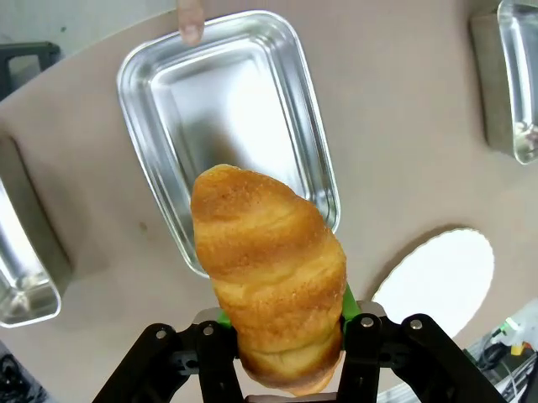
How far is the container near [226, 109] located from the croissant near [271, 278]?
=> around 18.2 cm
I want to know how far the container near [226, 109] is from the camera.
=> around 24.5 cm
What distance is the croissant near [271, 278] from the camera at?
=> around 10.0 cm
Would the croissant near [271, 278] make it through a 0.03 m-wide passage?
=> no
